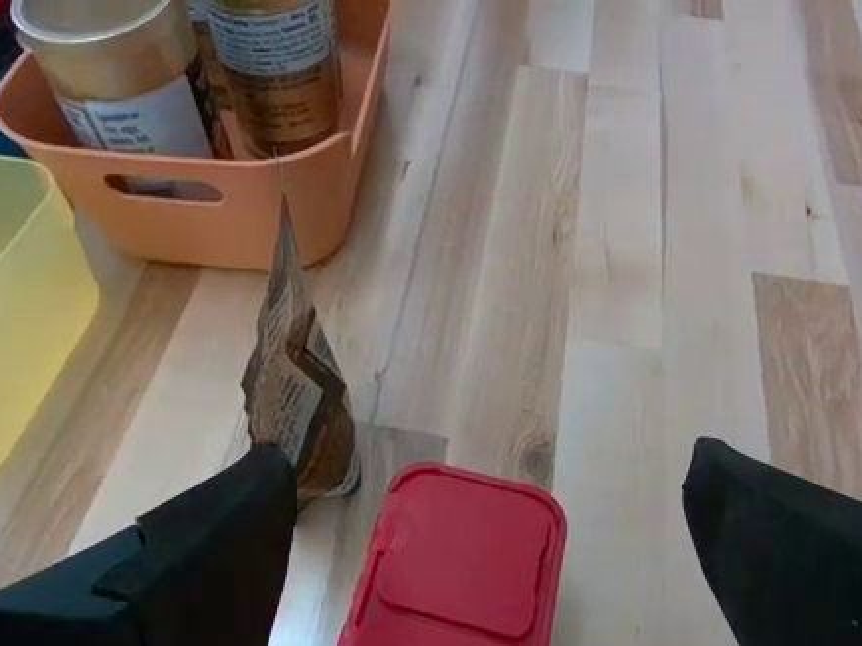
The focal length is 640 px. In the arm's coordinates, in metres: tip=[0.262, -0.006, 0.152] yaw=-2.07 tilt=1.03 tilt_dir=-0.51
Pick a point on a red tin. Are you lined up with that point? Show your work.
Red tin: pixel (448, 593)
Where the gripper would land if lowered vertically: (466, 592)
Gap right in the picture ≈ -0.004 m
Gap up in the picture ≈ 0.000 m
Picture right, in the arm's axes = (cos(yaw), sin(yaw)) = (cos(-2.07), sin(-2.07)) = (-0.479, -0.878)
Picture up, in the arm's axes = (-sin(yaw), cos(yaw)) = (0.878, -0.479)
Move = gap right × picture right + gap up × picture up = -0.004 × (-0.479, -0.878) + 0.000 × (0.878, -0.479) = (0.002, 0.004) m
New position = tip + move = (0.262, -0.006) + (0.002, 0.004) = (0.264, -0.002) m
Distance to move = √(0.002² + 0.004²) = 0.004 m
Lined up (within 0.02 m)? 0.004 < 0.02, so yes
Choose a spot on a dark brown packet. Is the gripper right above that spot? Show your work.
Dark brown packet: pixel (292, 387)
Where the gripper would land if lowered vertically: (466, 592)
Gap right in the picture ≈ -0.053 m
Gap up in the picture ≈ 0.070 m
Picture right, in the arm's axes = (cos(yaw), sin(yaw)) = (cos(-2.07), sin(-2.07)) = (-0.479, -0.878)
Picture up, in the arm's axes = (-sin(yaw), cos(yaw)) = (0.878, -0.479)
Move = gap right × picture right + gap up × picture up = -0.053 × (-0.479, -0.878) + 0.070 × (0.878, -0.479) = (0.087, 0.013) m
New position = tip + move = (0.262, -0.006) + (0.087, 0.013) = (0.349, 0.007) m
Distance to move = √(0.087² + 0.013²) = 0.088 m
Lined up (within 0.02 m)? 0.088 ≥ 0.02, so no
